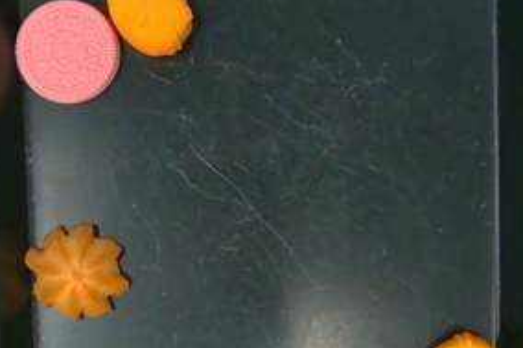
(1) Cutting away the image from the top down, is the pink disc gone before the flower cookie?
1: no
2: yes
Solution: 2
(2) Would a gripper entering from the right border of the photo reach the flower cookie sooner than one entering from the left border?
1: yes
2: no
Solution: 2
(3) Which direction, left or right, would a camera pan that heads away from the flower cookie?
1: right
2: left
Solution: 1
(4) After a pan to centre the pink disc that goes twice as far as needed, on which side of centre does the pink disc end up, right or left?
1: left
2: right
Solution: 2
